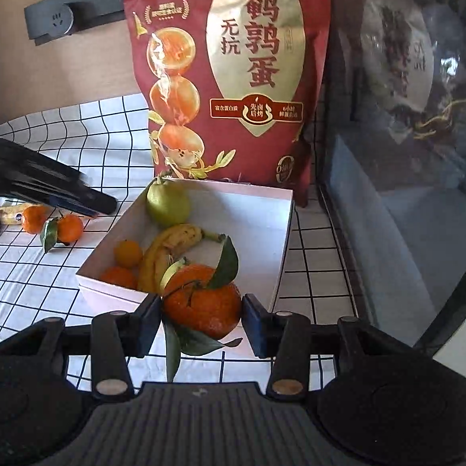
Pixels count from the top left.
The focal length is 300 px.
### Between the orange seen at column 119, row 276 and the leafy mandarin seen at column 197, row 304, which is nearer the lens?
The leafy mandarin is closer.

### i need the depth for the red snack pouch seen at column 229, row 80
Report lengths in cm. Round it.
About 33 centimeters.

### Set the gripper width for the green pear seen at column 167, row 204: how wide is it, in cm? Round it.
About 6 centimeters.

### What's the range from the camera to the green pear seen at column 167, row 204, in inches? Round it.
About 15 inches.

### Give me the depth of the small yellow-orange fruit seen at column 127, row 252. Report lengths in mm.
Looks like 340 millimeters.

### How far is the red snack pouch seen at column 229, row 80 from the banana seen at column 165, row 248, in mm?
219 millimeters or so.

